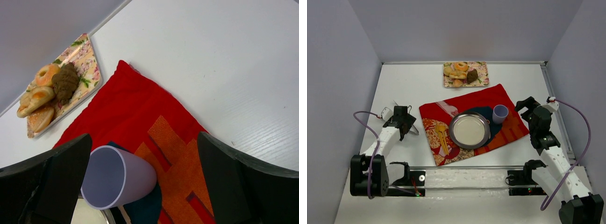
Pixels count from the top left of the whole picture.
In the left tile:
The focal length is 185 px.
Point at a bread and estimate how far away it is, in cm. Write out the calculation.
Position in the image: (41, 119)
Edges: (30, 128), (51, 107)
Size in pixels = sqrt((51 - 30)**2 + (128 - 107)**2) = 30 px
Physical size ~ 7.4 cm
Depth = focal length * physical size / size in pixels = 185 * 7.4 / 30 = 45.6 cm
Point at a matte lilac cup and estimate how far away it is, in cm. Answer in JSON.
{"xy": [116, 180], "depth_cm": 29.1}
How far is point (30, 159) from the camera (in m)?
0.09
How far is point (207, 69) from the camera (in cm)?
32.2
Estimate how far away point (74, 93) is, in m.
0.49
